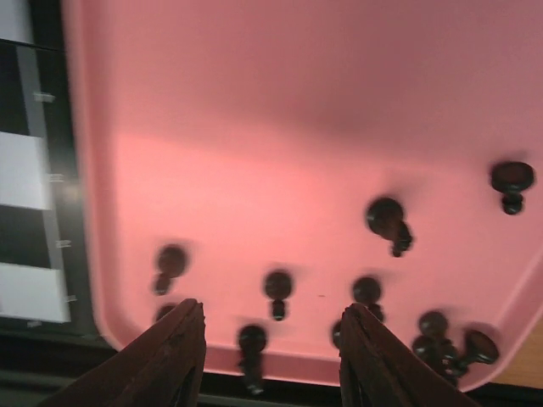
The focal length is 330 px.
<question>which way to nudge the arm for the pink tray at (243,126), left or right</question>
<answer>left</answer>
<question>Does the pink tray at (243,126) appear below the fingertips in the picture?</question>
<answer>no</answer>
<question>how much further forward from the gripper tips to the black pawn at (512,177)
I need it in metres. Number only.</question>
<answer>0.056</answer>
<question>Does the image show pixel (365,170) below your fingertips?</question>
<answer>no</answer>
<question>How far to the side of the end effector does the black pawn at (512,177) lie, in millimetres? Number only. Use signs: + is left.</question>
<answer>-96</answer>
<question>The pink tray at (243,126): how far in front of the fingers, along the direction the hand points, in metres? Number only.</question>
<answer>0.064</answer>
